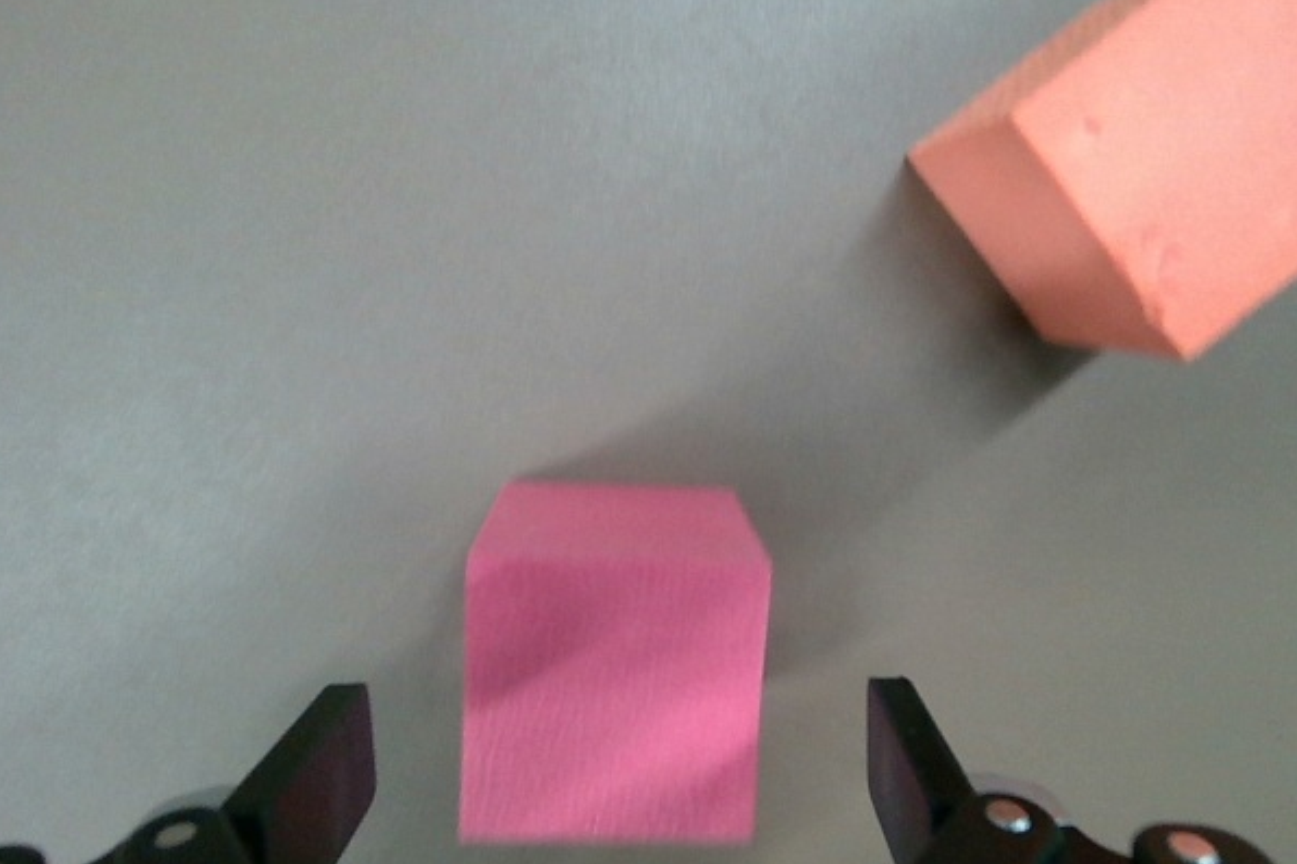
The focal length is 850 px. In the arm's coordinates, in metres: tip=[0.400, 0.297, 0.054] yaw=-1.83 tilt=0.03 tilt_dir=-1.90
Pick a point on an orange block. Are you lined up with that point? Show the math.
Orange block: at (1163, 166)
Where the gripper would land: (621, 681)
Gap right in the picture ≈ 0.106 m
Gap up in the picture ≈ 0.100 m
Picture right, in the arm's axes = (cos(yaw), sin(yaw)) = (cos(-1.83), sin(-1.83)) = (-0.256, -0.967)
Picture up, in the arm's axes = (-sin(yaw), cos(yaw)) = (0.967, -0.256)
Move = gap right * picture right + gap up * picture up = 0.106 * (-0.256, -0.967) + 0.100 * (0.967, -0.256) = (0.070, -0.128) m
Goal = tip + move = (0.400, 0.297) + (0.070, -0.128) = (0.470, 0.169) m
Length of the move = sqrt(0.070^2 + (-0.128)^2) = 0.146 m
Lined up (within 0.02 m)? 0.146 >= 0.02, so no
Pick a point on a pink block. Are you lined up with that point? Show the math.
Pink block: at (616, 601)
Where the gripper would land: (621, 681)
Gap right in the picture ≈ -0.001 m
Gap up in the picture ≈ 0.016 m
Picture right, in the arm's axes = (cos(yaw), sin(yaw)) = (cos(-1.83), sin(-1.83)) = (-0.256, -0.967)
Picture up, in the arm's axes = (-sin(yaw), cos(yaw)) = (0.967, -0.256)
Move = gap right * picture right + gap up * picture up = -0.001 * (-0.256, -0.967) + 0.016 * (0.967, -0.256) = (0.016, -0.003) m
Goal = tip + move = (0.400, 0.297) + (0.016, -0.003) = (0.416, 0.294) m
Length of the move = sqrt(0.016^2 + (-0.003)^2) = 0.016 m
Lined up (within 0.02 m)? 0.016 < 0.02, so yes
